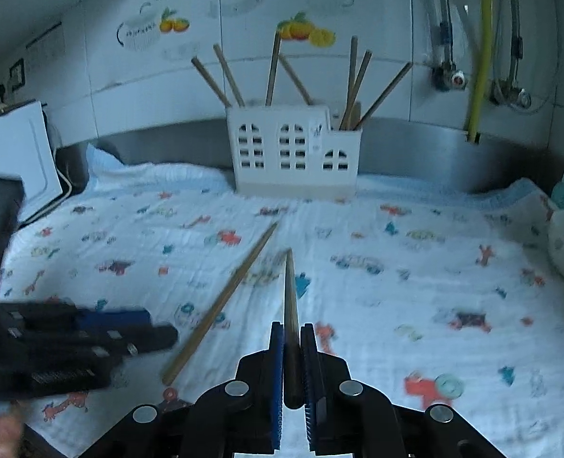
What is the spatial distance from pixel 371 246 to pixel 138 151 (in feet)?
1.652

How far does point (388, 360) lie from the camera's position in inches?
7.72

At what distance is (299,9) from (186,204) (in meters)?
0.384

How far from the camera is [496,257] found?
293 mm

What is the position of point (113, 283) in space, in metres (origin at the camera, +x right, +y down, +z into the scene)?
(-0.189, 0.057, 0.289)

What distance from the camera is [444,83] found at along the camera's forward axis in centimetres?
38.2

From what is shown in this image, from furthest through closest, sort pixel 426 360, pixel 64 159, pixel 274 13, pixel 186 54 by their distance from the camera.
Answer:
pixel 64 159, pixel 186 54, pixel 274 13, pixel 426 360

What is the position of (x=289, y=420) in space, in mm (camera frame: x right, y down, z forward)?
(4, 122, 161)

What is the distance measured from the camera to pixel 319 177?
1.412ft

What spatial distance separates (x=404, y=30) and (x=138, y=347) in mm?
556

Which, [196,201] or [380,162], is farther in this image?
[380,162]

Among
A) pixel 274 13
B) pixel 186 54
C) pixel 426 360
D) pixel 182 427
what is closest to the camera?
pixel 182 427

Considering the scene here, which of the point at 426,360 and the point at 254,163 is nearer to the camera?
the point at 426,360

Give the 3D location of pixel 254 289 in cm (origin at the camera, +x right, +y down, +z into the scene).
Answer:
(-2.6, 5.7, 27.3)

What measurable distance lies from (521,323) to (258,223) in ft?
1.083

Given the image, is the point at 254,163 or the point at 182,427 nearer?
the point at 182,427

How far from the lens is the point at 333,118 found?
435 millimetres

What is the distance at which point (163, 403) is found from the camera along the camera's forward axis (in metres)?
0.169

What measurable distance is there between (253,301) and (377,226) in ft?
0.642

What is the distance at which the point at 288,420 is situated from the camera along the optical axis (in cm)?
16.1

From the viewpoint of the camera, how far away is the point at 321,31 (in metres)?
0.417

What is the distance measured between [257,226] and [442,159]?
0.352 m

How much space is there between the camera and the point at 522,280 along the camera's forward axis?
25.3cm
